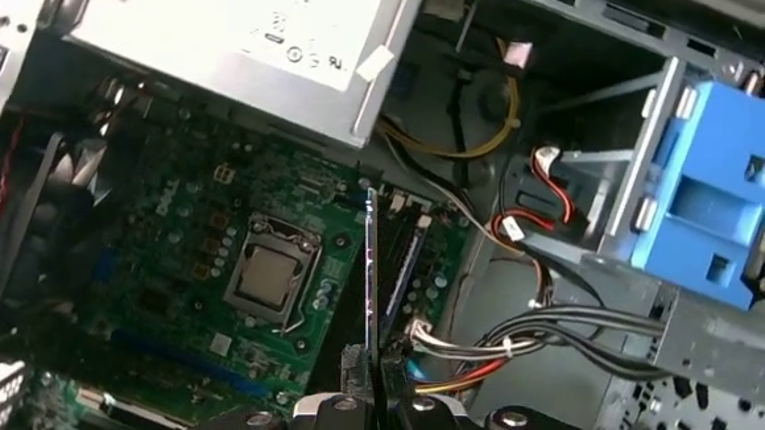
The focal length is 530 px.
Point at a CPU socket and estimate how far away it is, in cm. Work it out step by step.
Location: (280, 253)
Edge pixels: (255, 315), (289, 224)
Span in pixels = sqrt((289 - 255)**2 + (315 - 224)**2) = 97 px
Actual span ~ 6.5 cm
Distance = focal length * actual span / span in pixels = 530 * 6.5 / 97 = 35.5 cm
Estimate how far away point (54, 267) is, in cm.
26.3
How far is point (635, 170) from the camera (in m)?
0.209
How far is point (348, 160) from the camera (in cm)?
36.6
